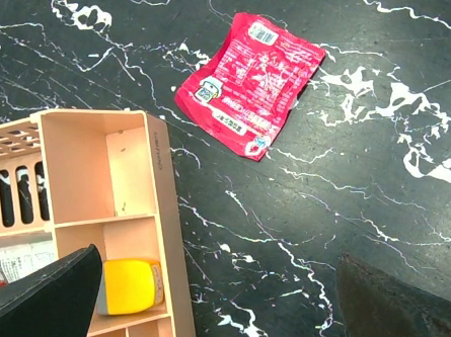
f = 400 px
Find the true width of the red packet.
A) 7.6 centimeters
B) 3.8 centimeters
A)
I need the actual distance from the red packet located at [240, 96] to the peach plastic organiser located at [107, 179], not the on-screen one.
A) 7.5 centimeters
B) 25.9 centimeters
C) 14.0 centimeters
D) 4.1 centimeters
C)
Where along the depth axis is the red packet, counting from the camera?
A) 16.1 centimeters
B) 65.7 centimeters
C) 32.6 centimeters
C)
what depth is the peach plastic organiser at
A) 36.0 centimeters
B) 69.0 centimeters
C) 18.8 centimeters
A)
